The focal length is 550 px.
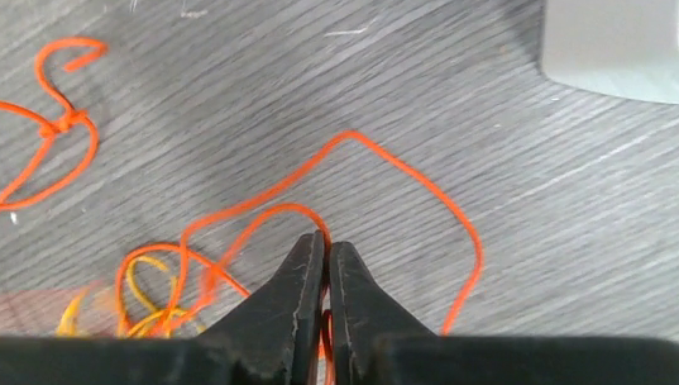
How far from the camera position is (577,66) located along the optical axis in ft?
0.485

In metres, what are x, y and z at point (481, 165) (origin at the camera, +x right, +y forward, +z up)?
(0.045, 0.173, 0.009)

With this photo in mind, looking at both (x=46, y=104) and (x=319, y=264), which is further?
(x=46, y=104)

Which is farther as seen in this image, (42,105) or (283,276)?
(42,105)

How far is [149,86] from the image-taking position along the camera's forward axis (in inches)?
6.85

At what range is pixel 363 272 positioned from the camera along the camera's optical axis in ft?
0.381

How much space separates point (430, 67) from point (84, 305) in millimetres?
146

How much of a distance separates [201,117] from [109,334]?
0.088 metres

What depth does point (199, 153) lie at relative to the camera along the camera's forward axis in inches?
7.03

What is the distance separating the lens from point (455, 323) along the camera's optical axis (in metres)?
0.187

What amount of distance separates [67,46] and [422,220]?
127mm

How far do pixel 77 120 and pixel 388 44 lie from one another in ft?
0.341

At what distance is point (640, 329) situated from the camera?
0.599 feet

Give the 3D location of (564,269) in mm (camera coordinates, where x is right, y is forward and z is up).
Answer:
(74, 179, -25)

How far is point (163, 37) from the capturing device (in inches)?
6.69

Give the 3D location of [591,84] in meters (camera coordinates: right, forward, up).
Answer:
(0.071, 0.154, 0.031)

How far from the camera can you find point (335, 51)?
0.549 ft

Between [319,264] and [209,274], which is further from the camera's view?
[209,274]

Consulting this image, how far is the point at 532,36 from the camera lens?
0.534 ft

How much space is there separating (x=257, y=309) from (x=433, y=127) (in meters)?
0.097

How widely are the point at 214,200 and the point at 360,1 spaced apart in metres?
0.079
